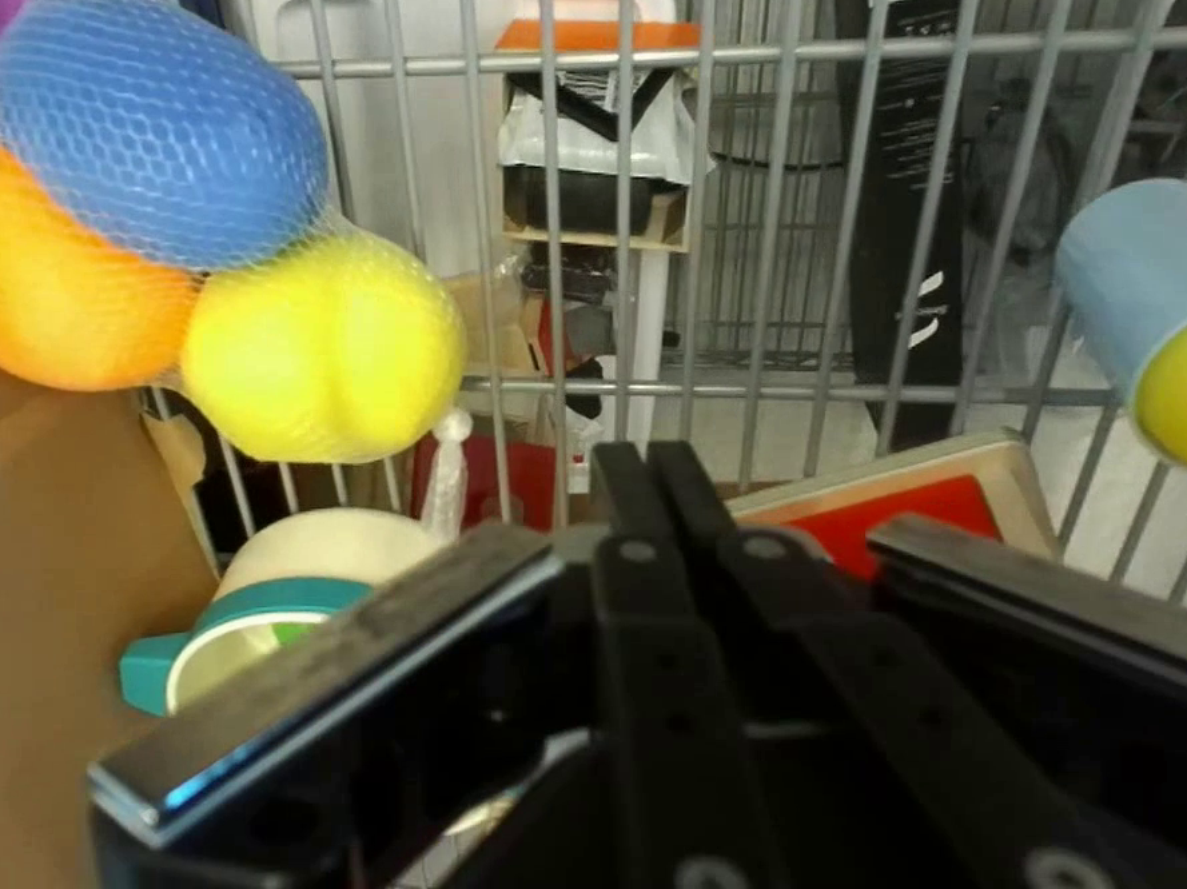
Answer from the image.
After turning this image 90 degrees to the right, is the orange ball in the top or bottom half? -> Top.
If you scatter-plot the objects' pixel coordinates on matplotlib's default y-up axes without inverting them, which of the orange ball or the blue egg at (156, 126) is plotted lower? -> The blue egg.
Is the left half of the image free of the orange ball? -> No.
